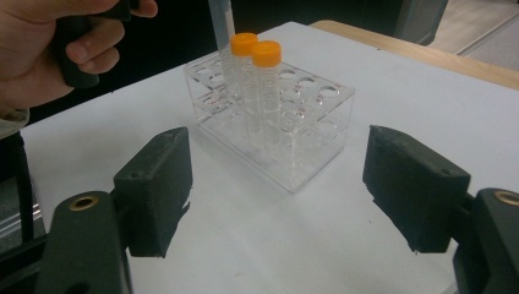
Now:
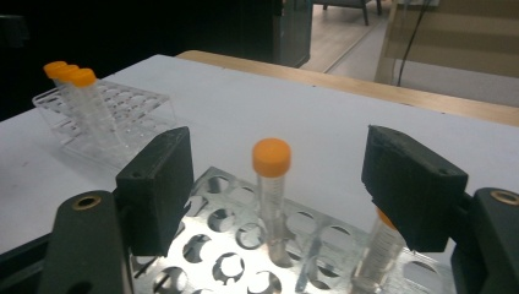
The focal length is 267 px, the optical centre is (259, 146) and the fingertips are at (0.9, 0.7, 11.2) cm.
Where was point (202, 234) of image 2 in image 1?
out of view
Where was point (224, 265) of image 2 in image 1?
out of view
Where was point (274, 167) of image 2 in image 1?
out of view
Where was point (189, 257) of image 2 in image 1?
out of view
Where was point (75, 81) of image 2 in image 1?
[256, 57]
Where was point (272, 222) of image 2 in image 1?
out of view
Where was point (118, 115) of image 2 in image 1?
[288, 109]
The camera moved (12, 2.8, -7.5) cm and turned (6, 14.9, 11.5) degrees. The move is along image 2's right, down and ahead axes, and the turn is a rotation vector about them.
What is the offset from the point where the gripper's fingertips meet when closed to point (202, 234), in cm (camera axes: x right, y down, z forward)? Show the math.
Match in image 1: out of view, so can't triangulate
Estimated depth ≈ 16.7 cm
Right of the camera = (x - centre x) * depth / focal length = (202 - 259) * 16.7 / 267 = -3.6 cm
Down from the camera = (y - centre y) * depth / focal length = (234 - 146) * 16.7 / 267 = 5.5 cm
From the fingertips = (right, down, depth) - fingertips = (-3.6, 5.5, 16.7) - (0.9, 0.7, 11.2) = (-4.5, 4.8, 5.5) cm
Would the fingertips close on that exact spot? no
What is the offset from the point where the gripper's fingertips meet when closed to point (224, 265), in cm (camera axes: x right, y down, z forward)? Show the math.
Match in image 1: out of view, so can't triangulate
Estimated depth ≈ 15.1 cm
Right of the camera = (x - centre x) * depth / focal length = (224 - 259) * 15.1 / 267 = -2.0 cm
Down from the camera = (y - centre y) * depth / focal length = (265 - 146) * 15.1 / 267 = 6.7 cm
From the fingertips = (right, down, depth) - fingertips = (-2.0, 6.7, 15.1) - (0.9, 0.7, 11.2) = (-2.9, 6.0, 3.9) cm
Would the fingertips close on that exact spot? no
